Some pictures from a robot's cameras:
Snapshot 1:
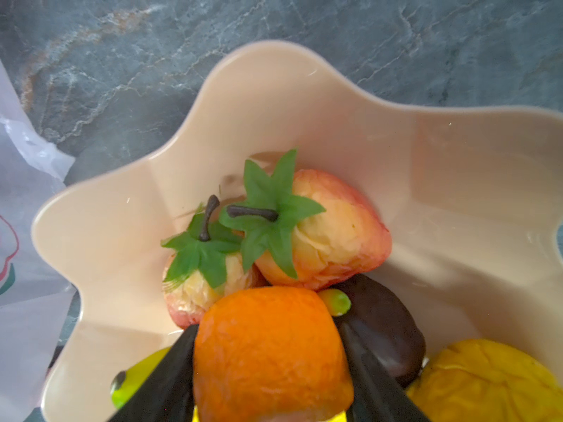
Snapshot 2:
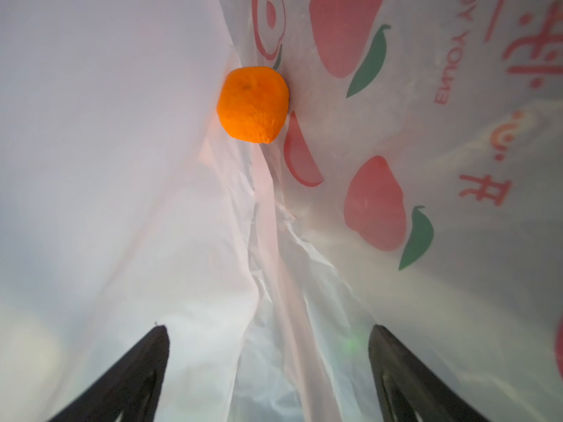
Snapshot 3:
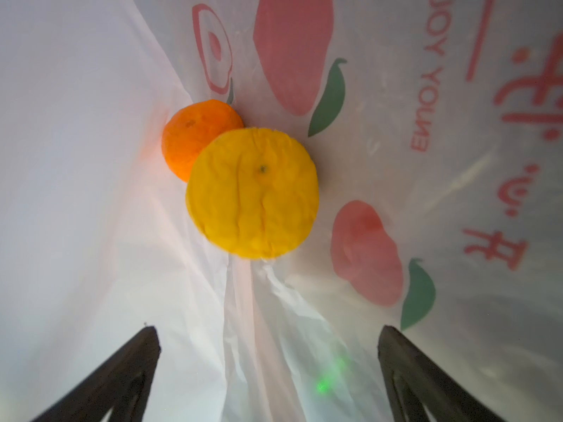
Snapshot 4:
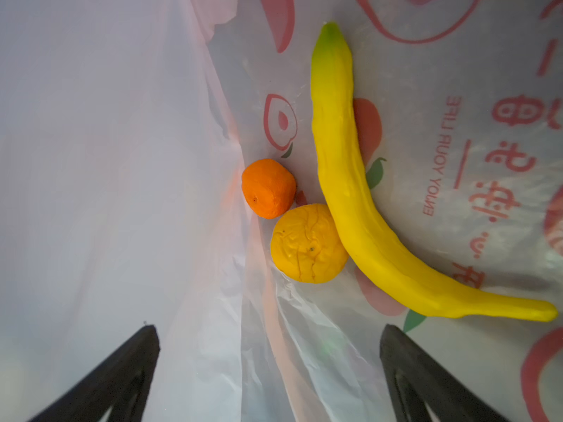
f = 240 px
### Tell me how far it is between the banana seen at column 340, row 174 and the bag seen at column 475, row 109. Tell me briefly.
Somewhere around 7.2 centimeters.

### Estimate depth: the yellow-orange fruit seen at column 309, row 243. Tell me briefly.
19.2 centimeters from the camera.

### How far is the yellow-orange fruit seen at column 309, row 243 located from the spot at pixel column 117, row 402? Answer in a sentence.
The distance is about 14.3 centimeters.

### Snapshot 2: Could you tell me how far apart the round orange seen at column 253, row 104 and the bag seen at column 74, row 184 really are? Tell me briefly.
35.2 centimeters

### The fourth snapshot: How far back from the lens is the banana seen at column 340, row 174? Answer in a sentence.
It's 15.9 centimeters away.

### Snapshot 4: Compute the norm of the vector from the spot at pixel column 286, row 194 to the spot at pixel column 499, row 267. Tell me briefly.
About 15.7 centimeters, straight-line.

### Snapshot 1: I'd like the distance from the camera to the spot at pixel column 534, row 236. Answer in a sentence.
The camera is 10.2 centimeters from the spot at pixel column 534, row 236.

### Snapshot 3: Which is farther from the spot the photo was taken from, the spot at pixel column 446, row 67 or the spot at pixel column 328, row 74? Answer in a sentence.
The farther one is the spot at pixel column 328, row 74.

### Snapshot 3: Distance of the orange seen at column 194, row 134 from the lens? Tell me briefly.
Close to 14.4 centimeters.

